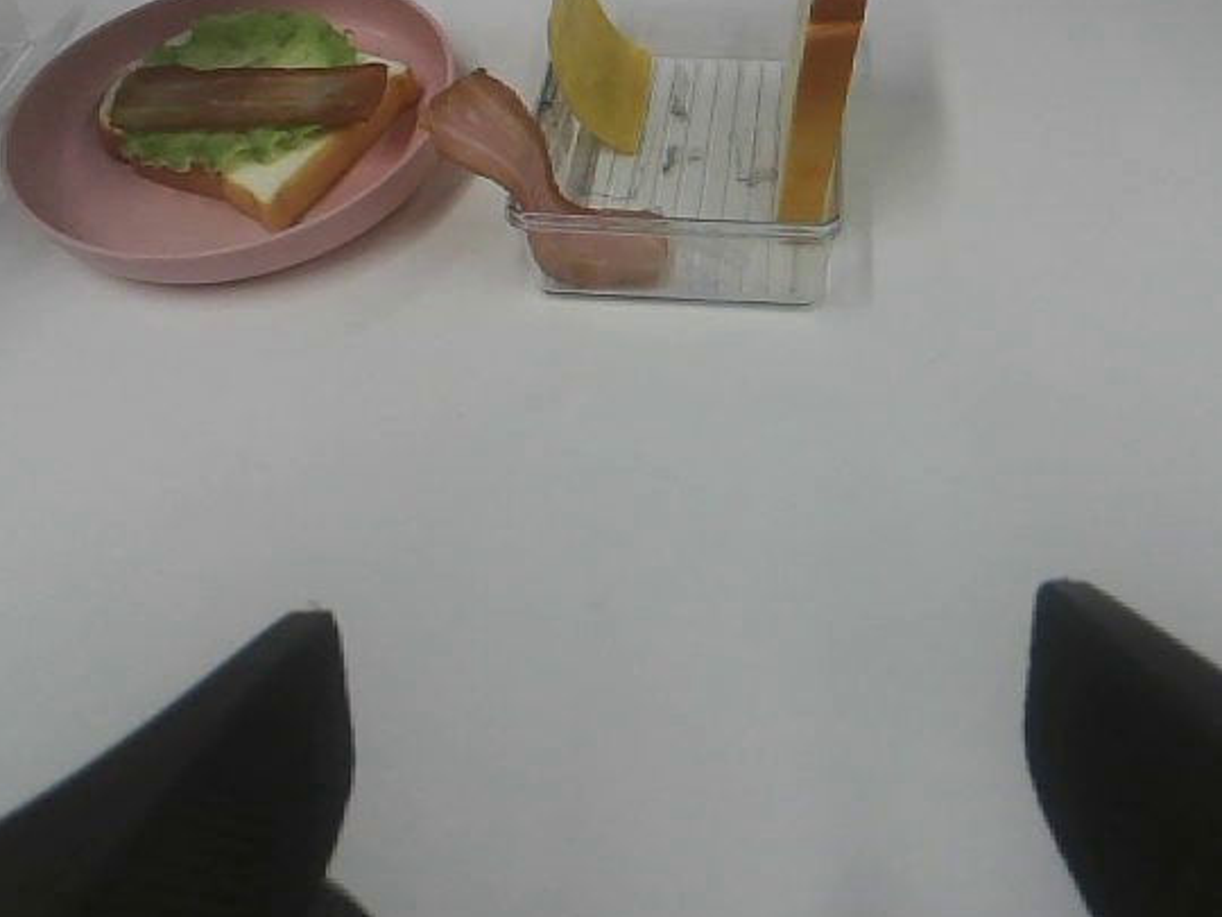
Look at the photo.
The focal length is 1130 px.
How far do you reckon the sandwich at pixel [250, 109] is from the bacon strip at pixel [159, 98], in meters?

0.046 m

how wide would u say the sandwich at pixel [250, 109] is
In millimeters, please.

111 mm

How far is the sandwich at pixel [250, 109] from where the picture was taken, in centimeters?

51.7 cm

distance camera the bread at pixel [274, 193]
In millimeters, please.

493 mm

